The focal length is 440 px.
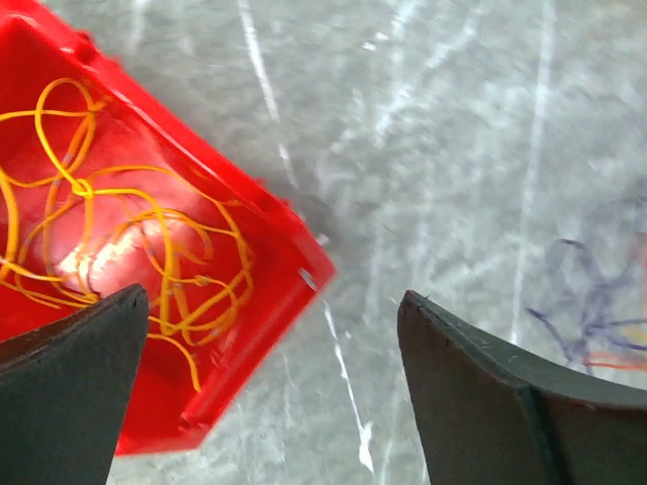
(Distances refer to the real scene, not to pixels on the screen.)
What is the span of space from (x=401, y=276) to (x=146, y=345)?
15.8 cm

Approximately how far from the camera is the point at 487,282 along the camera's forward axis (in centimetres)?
29.8

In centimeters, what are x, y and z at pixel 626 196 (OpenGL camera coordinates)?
(21.6, 3.3, -32.6)

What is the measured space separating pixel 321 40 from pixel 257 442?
0.801 feet

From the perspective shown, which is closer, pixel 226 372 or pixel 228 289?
pixel 226 372

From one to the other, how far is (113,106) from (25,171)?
6.7 cm

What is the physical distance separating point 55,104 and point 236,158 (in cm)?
9.4

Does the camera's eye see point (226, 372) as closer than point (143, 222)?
Yes

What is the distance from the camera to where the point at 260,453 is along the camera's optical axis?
26.0 centimetres

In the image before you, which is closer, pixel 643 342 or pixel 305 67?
pixel 305 67

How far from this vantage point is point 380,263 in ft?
0.907

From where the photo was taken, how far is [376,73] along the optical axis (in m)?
0.272

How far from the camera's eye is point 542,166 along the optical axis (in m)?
0.306

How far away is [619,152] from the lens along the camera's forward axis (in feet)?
1.061

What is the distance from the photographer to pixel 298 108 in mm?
259

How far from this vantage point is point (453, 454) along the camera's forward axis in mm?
100

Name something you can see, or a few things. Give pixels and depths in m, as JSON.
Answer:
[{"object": "red bin", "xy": [263, 217], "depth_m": 0.178}]

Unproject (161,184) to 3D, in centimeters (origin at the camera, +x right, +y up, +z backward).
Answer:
(-9.0, 3.2, -23.5)
